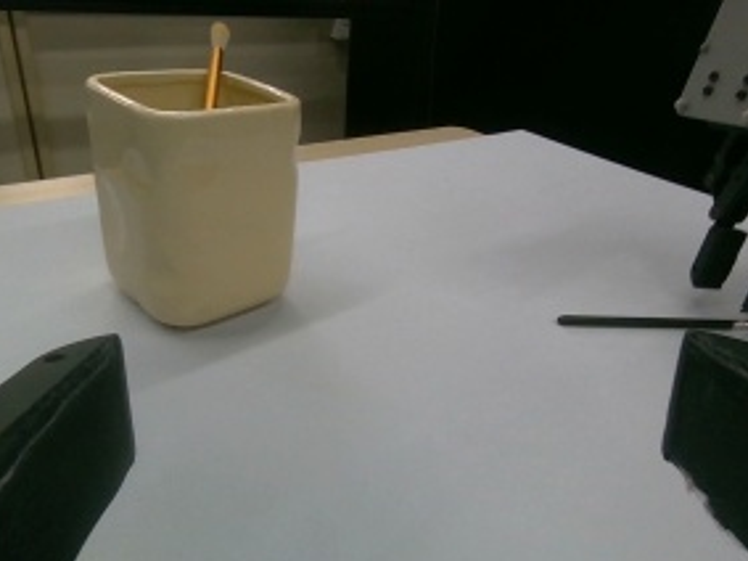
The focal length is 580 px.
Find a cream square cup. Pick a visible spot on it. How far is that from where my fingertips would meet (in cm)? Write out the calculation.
Where the fingertips would meet: pixel (390, 355), depth: about 11.4 cm
Cream square cup: pixel (194, 165), depth: about 24.4 cm
Ahead = object depth - fingertip depth = 24.4 - 11.4 = 13.0 cm
Right of the fingertips: about -7.2 cm
Down from the fingertips: about -7.2 cm
Straight-line distance = sqrt(ahead^2 + right^2 + down^2) = sqrt(13.0^2 + (-7.2)^2 + (-7.2)^2) = 16.5 cm
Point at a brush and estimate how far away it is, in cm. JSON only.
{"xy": [218, 33], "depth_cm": 30.4}
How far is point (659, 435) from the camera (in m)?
0.263
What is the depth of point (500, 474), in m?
0.232
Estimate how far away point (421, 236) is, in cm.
42.1
